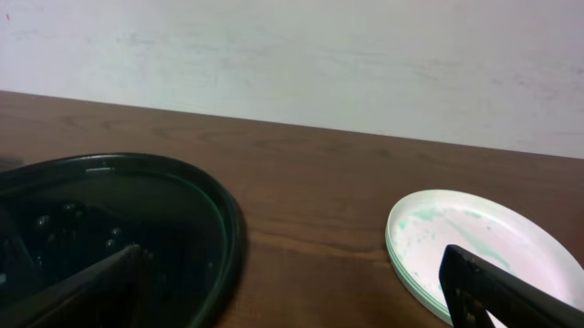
<question>I'd like to know the distance between the spot at pixel column 25, row 65 and the spot at pixel column 38, row 41. Measure in mm. A rough figure will do. Don't use digits.</question>
<answer>seventy-six millimetres</answer>
<question>what is distance of the spot at pixel column 569, row 230 to the camera
Measure in mm. A rough figure will do. Don't use digits.</question>
<answer>three hundred eighty-four millimetres</answer>
<question>Between the spot at pixel column 531, row 78 and the spot at pixel column 304, row 107, how far is it? Measure in mm. A rough figure will do. Don't use digits.</question>
<answer>four hundred five millimetres</answer>
<question>which is nearer, the spot at pixel column 531, row 78 or the spot at pixel column 38, row 41</question>
<answer>the spot at pixel column 531, row 78</answer>
<question>distance camera the spot at pixel column 25, row 65
Measure in mm. A rough figure will do. Don't use digits.</question>
<answer>six hundred fifty millimetres</answer>
<question>Could you estimate how far the spot at pixel column 267, row 39 is from the camera? Measure in mm. A rough figure will do. Don't use digits.</question>
<answer>five hundred forty-seven millimetres</answer>
<question>From where this photo was taken, how far away is the spot at pixel column 346, row 53? Measure in mm. A rough figure will do. Don't use digits.</question>
<answer>five hundred thirty-eight millimetres</answer>
<question>please estimate depth for the spot at pixel column 304, row 107
Measure in mm. A rough figure will do. Don't use digits.</question>
<answer>six hundred millimetres</answer>
